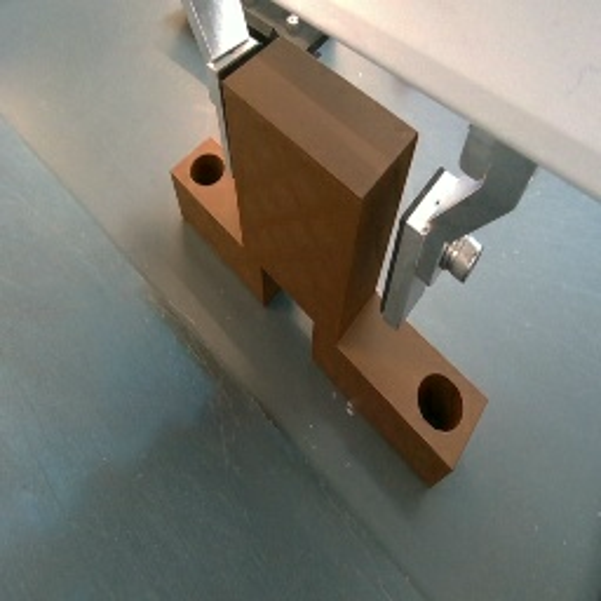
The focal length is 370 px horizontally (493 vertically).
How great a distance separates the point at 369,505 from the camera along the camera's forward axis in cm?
16.5

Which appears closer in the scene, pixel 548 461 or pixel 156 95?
pixel 548 461

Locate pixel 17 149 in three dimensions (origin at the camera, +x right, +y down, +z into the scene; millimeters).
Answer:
(-177, -72, 232)

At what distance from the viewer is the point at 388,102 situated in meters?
0.28

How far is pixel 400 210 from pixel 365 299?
0.296ft

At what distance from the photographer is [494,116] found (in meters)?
0.07

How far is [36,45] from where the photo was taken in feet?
0.99

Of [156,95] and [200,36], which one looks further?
[156,95]

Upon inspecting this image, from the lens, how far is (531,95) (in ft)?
0.20

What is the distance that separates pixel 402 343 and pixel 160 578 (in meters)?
0.12

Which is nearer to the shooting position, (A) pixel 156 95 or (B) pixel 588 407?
(B) pixel 588 407

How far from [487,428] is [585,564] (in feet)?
0.17

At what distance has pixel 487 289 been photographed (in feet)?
0.69

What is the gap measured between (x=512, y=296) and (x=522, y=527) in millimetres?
95

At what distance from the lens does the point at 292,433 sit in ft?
0.58

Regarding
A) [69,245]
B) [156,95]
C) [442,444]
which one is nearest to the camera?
[442,444]

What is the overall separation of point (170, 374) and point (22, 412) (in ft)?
0.22

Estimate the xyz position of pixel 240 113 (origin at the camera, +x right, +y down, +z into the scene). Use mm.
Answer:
(-18, -48, 125)

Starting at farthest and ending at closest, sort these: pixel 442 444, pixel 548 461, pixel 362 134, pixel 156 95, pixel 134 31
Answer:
1. pixel 134 31
2. pixel 156 95
3. pixel 548 461
4. pixel 442 444
5. pixel 362 134

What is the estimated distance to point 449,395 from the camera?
0.16 m

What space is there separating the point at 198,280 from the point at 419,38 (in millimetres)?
165

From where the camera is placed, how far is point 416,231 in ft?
0.36

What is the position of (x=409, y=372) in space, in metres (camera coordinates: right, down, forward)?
(0.050, 0.023, 0.158)
